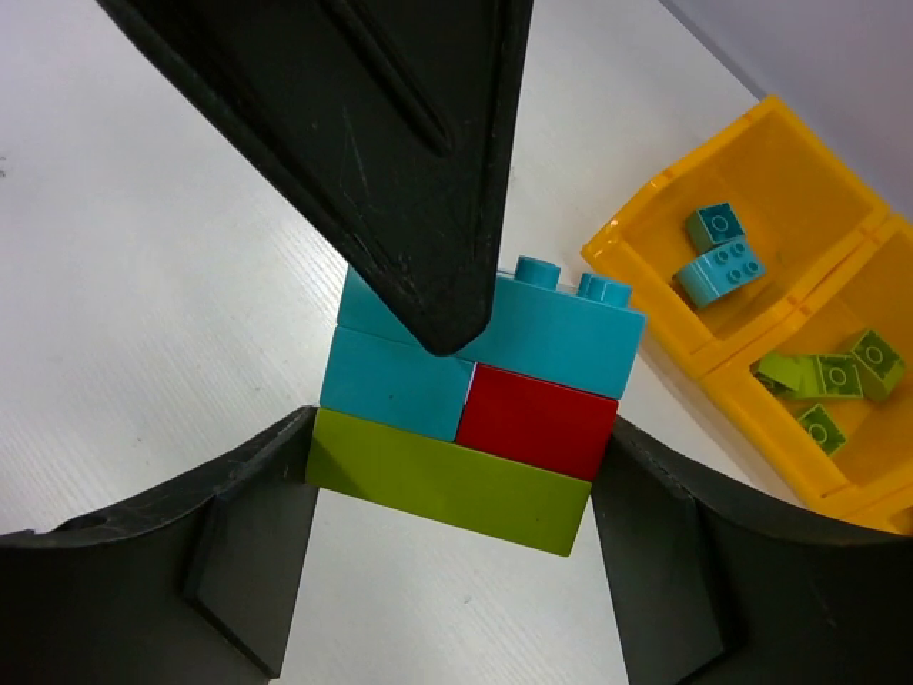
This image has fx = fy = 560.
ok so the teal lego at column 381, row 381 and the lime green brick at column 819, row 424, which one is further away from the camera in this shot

The lime green brick.

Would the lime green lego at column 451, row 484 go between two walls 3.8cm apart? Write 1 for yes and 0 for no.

1

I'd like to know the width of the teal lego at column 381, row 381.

About 1.9cm.

